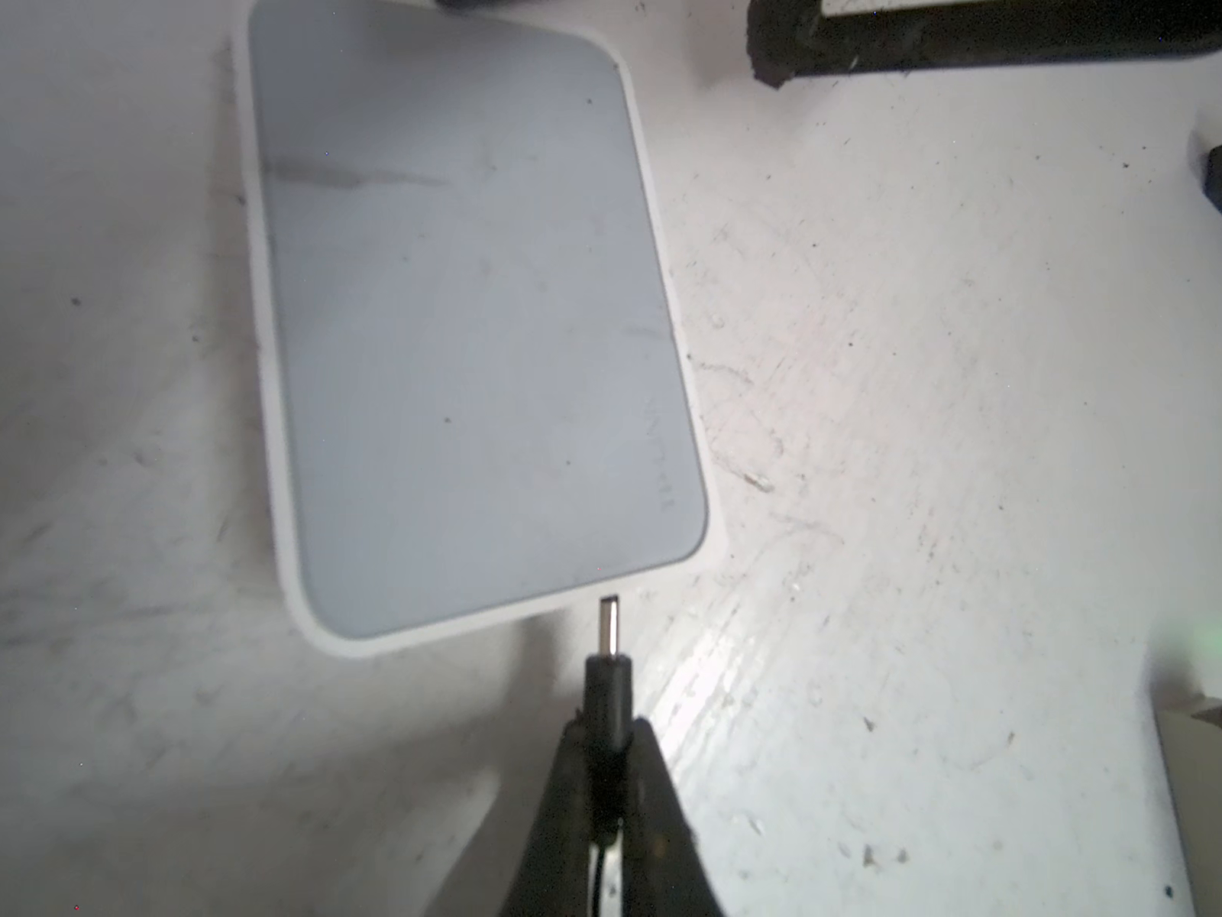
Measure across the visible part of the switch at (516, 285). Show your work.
Physical span: about 6.9 cm
Edge pixels: (256, 338), (662, 256)
Span in pixels = sqrt((662 - 256)^2 + (338 - 256)^2) = 414 px
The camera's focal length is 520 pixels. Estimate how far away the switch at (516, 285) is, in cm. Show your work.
Distance = focal length * physical span / span in pixels = 520 * 6.9 / 414 = 8.7 cm
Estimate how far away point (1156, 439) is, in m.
0.181
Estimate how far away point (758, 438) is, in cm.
12.5
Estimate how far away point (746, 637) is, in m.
0.114
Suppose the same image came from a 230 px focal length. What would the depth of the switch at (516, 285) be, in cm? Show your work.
Distance = focal length * physical span / span in pixels = 230 * 6.9 / 414 = 3.8 cm
